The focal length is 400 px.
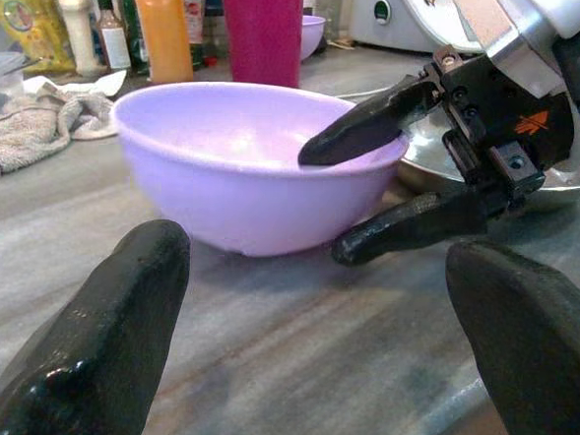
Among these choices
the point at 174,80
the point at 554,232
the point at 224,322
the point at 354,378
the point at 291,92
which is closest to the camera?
the point at 354,378

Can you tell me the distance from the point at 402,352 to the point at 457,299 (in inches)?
2.67

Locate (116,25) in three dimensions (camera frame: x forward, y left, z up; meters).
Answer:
(0.506, 0.219, 0.244)

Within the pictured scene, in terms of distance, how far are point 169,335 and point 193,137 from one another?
18.0 cm

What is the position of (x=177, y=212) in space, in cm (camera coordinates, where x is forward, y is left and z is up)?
(17.3, 4.8, 0.2)

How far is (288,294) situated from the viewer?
0.183 m

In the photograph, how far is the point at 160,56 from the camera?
0.442m

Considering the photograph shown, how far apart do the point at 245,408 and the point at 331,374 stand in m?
0.034

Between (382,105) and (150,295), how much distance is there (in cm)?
15.3

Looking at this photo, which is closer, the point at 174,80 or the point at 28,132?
the point at 28,132

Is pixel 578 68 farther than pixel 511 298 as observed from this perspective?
Yes

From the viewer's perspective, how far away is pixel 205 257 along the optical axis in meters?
0.206

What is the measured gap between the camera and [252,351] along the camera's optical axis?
0.157 m

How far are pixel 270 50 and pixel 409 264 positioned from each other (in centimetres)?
33.6

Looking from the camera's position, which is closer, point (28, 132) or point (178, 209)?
point (178, 209)

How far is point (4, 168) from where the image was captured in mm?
293

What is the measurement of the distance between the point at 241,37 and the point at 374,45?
1.175ft

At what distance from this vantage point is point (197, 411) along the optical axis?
13.6 cm

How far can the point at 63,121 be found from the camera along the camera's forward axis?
34.6 centimetres

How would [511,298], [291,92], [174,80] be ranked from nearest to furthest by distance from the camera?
[511,298] → [291,92] → [174,80]

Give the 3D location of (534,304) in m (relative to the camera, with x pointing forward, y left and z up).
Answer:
(0.068, -0.042, -0.015)

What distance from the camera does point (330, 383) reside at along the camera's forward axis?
14.6 centimetres

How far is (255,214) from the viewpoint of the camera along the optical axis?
161 millimetres
